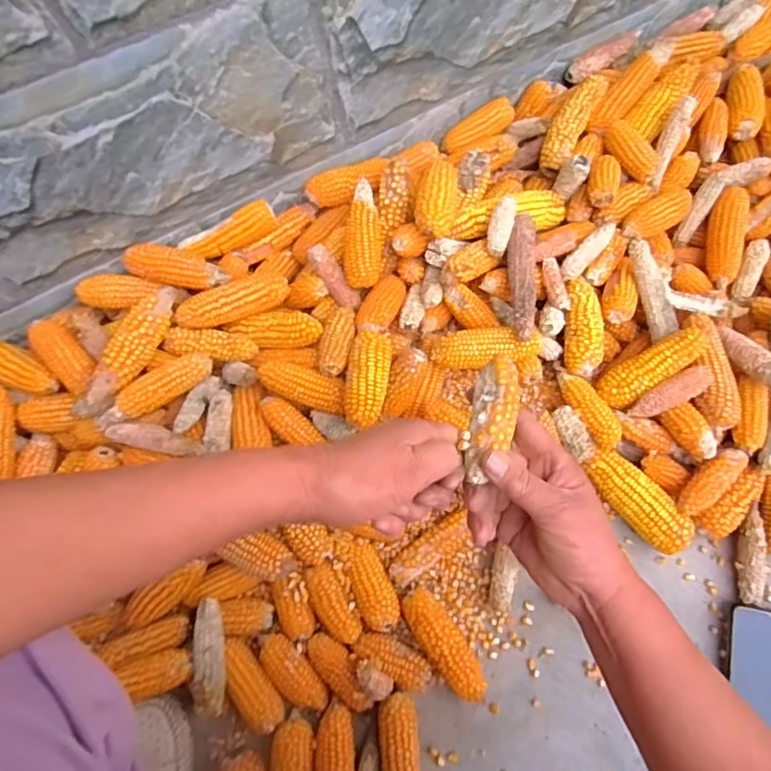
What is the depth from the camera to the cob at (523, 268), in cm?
62.0
